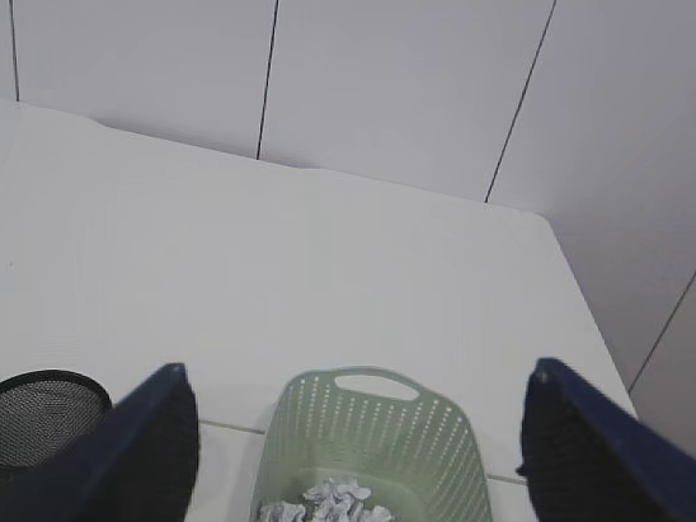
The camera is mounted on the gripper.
Is point (437, 192) nearer than 2 m to the camera or not? Write 1 for yes and 0 for no. 1
Give me the depth of the basket at (374, 424). 0.517 m
how far away is point (630, 202) from the basket at (374, 424) 0.711 m
If you measured straight from point (419, 243) to point (668, 269) with a ruler, what would you get? 0.492 m
What's the distance from my viewpoint to point (630, 202)? 1.022 m
Camera distance of point (419, 243)? 0.900 m
